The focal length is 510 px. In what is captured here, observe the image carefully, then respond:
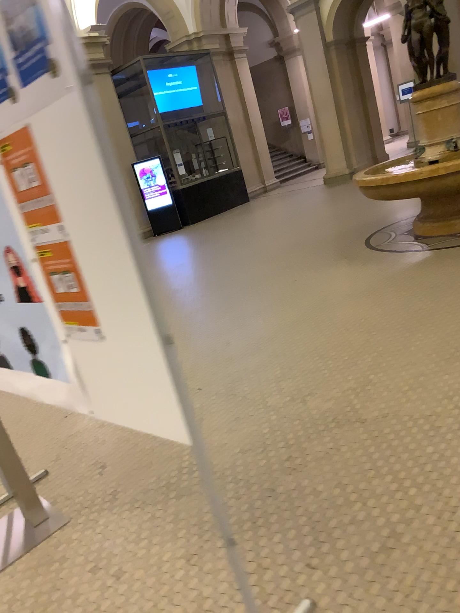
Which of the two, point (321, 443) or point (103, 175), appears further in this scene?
point (321, 443)

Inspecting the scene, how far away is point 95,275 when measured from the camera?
132 cm

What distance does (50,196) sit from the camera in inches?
52.9

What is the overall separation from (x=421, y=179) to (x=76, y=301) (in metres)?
4.37

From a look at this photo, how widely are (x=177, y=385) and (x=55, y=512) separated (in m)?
1.62

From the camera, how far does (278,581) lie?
5.76 ft

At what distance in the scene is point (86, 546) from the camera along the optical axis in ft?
7.23

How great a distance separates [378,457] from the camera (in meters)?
2.24

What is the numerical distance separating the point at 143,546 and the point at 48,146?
164 cm

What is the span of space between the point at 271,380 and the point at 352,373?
0.52m

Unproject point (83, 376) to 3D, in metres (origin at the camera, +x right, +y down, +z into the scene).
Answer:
(-0.45, 0.24, 1.58)

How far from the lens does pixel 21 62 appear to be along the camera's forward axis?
3.97 feet

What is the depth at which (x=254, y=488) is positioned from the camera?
7.46 feet

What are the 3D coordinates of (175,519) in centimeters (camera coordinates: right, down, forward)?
(-23, 95, 221)

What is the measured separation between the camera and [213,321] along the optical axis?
4.68m

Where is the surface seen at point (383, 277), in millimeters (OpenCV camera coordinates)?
(1407, -201, 4633)

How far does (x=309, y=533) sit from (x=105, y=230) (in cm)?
141

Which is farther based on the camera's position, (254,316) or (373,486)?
(254,316)

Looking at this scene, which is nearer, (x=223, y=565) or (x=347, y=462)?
(x=223, y=565)

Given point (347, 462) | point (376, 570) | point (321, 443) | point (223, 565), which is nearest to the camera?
point (376, 570)

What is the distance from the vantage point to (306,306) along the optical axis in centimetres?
447

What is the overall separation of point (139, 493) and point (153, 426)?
125 cm

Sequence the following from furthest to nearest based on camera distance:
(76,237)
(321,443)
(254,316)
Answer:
(254,316) → (321,443) → (76,237)
